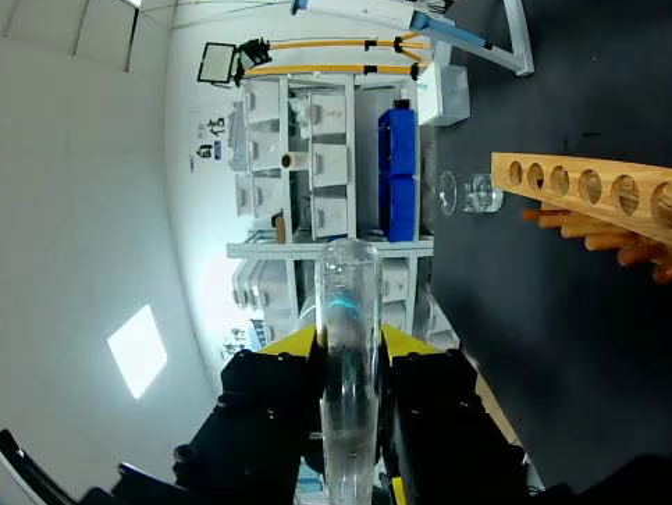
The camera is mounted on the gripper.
Does the spot at <578, 230> or the spot at <285, 135> sit farther from the camera?
1. the spot at <285, 135>
2. the spot at <578, 230>
1
Check whether the distance from the camera to the spot at <521, 255> exceeds 0.2 metres.
1. Yes
2. No
1
What is the distance between the camera and the spot at <404, 239>?
1. 1.21 metres
2. 2.94 metres
3. 1.88 metres
3
Which is nearer to the camera, would you say: the spot at <213, 54> or the spot at <166, 95>?
1. the spot at <166, 95>
2. the spot at <213, 54>
2
Depth estimate for the spot at <342, 82>, please.
1. 1.92 metres
2. 2.89 metres
3. 1.28 metres
1
How far are the spot at <285, 135> and the spot at <521, 255> from each other?
1. 1.66 metres
2. 1.13 metres
3. 2.44 metres
1
